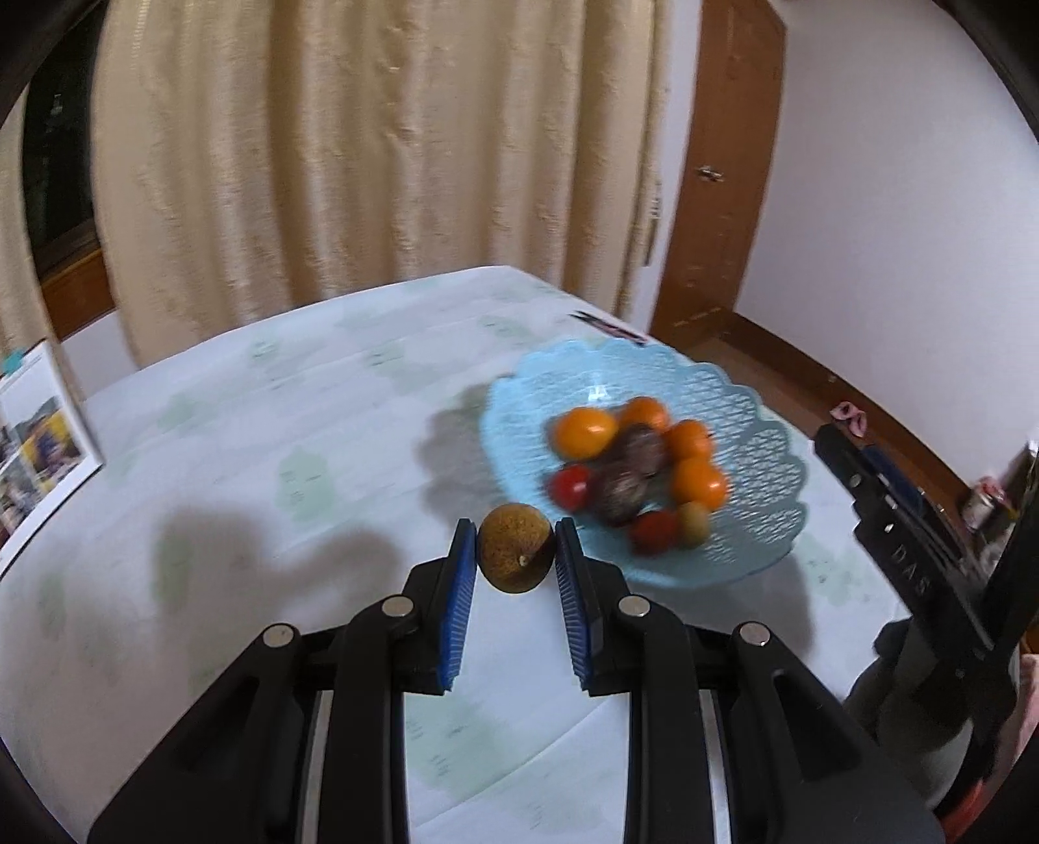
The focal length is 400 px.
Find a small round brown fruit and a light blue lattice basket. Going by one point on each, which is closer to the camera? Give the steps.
Small round brown fruit: pixel (517, 540), depth ≈ 11.5 cm
Light blue lattice basket: pixel (755, 528), depth ≈ 21.4 cm
Comparison: 11.5 < 21.4
Closer to the camera: small round brown fruit
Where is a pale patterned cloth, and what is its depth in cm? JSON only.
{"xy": [283, 156], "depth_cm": 44.1}
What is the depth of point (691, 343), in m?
1.996
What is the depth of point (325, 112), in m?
0.448
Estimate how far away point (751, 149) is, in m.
1.338
